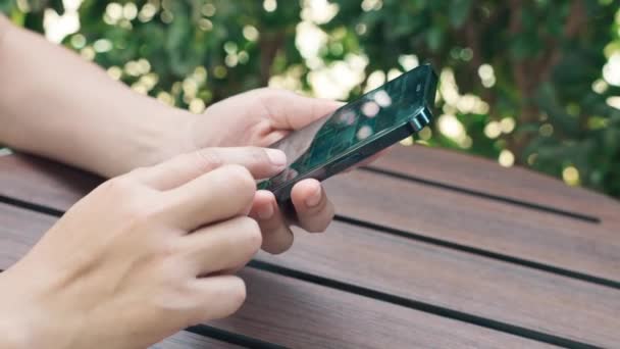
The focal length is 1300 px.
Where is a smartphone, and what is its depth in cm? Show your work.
Location: (356, 130)
Edges: (258, 187), (435, 83)
Apparent size = sqrt((435 - 258)**2 + (187 - 83)**2) = 205 px
True size ~ 12.3 cm
Distance = focal length * true size / apparent size = 1300 * 12.3 / 205 = 78.0 cm
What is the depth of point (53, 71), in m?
0.957
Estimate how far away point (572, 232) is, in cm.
95.8
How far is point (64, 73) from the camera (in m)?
0.959
